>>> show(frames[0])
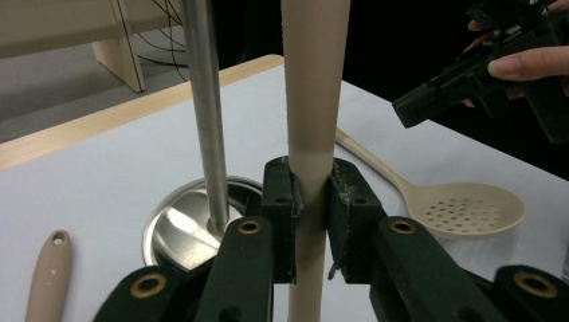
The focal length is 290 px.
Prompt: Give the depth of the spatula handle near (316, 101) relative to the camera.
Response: Approx. 8.0 centimeters

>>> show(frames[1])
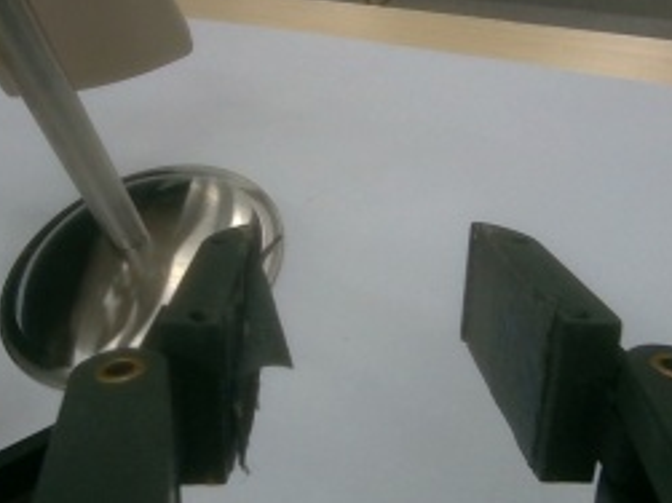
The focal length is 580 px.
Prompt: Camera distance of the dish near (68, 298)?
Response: Approx. 28.0 centimeters

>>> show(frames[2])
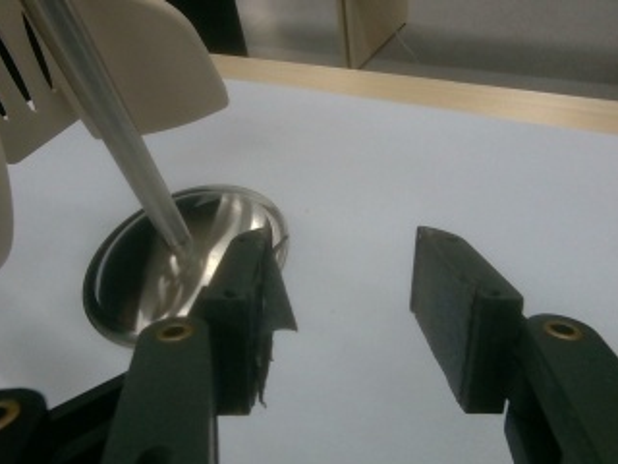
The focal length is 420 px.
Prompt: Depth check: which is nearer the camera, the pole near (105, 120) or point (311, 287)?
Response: The pole near (105, 120)

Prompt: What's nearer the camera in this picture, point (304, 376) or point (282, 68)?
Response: Point (304, 376)

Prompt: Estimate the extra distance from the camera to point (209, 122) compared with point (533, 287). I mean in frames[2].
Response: Approx. 18.6 centimeters

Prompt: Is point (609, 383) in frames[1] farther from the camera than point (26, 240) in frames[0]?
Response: No

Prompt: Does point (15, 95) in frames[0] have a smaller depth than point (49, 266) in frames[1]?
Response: No

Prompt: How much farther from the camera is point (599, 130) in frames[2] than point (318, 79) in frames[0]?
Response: 27.1 centimeters

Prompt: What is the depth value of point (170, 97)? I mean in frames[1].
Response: Approx. 39.9 centimeters

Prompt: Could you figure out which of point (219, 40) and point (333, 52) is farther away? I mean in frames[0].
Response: Point (219, 40)

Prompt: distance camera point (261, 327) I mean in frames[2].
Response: Approx. 8.3 centimeters

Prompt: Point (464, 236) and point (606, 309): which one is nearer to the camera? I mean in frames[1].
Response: Point (606, 309)

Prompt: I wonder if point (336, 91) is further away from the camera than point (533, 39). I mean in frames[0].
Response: No

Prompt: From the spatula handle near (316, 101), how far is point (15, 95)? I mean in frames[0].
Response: Approx. 210.9 centimeters

